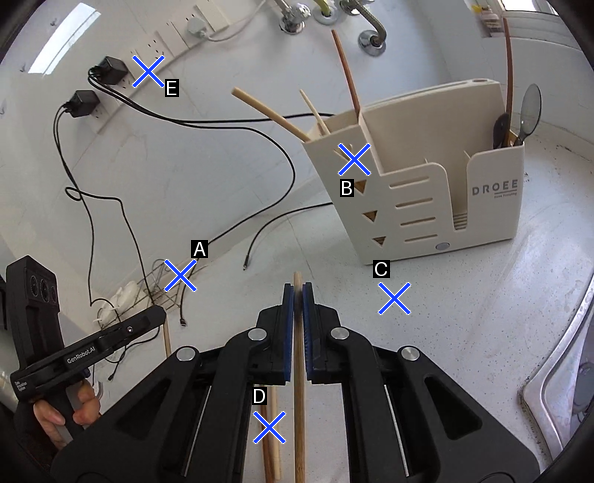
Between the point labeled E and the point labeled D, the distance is 57 centimetres.
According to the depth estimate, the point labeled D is 17 centimetres from the camera.
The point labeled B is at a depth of 18 centimetres.
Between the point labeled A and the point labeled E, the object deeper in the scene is the point labeled A.
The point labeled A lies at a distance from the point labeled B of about 49 centimetres.
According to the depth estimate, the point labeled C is 22 centimetres from the camera.
